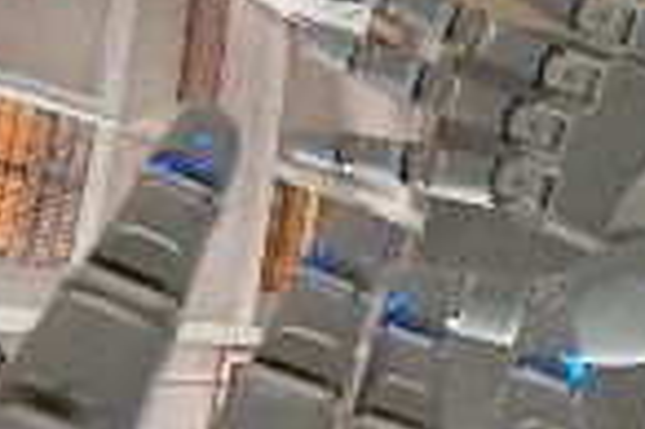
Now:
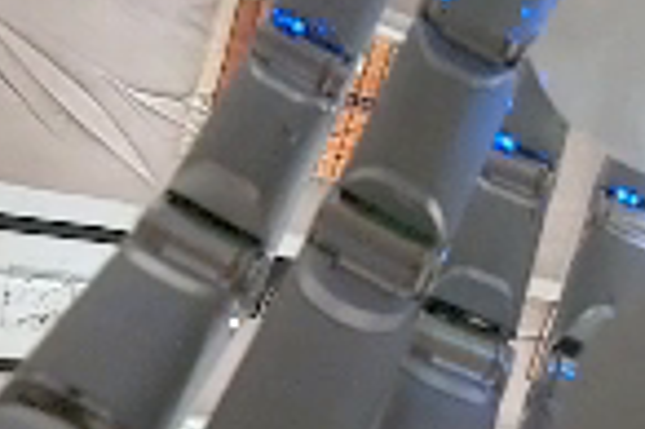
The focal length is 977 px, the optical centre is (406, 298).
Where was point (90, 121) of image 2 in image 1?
out of view
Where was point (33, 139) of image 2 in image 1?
out of view
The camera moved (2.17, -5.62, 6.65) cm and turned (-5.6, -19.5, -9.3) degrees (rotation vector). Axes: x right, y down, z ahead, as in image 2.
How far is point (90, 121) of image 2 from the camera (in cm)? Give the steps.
Match in image 1: out of view, so can't triangulate
Estimated depth ≈ 56.2 cm
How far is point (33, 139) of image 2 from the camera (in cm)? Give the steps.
Match in image 1: out of view, so can't triangulate
Estimated depth ≈ 54.9 cm
